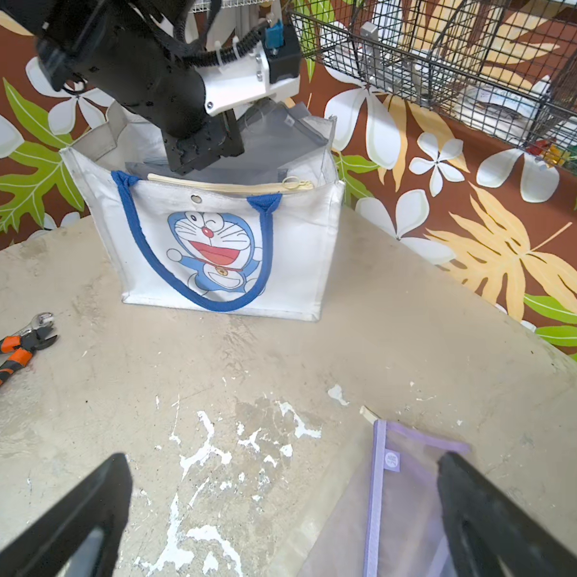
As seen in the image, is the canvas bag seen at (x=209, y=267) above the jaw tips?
Yes.
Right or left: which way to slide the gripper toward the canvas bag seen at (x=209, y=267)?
Left, as far as I can tell.
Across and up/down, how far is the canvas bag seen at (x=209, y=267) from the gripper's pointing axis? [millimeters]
To center the canvas bag seen at (x=209, y=267) on the tool axis, the gripper moves 110 mm to the left and 98 mm down.
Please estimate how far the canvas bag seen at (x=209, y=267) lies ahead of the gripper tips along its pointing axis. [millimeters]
The canvas bag seen at (x=209, y=267) is 370 mm ahead.
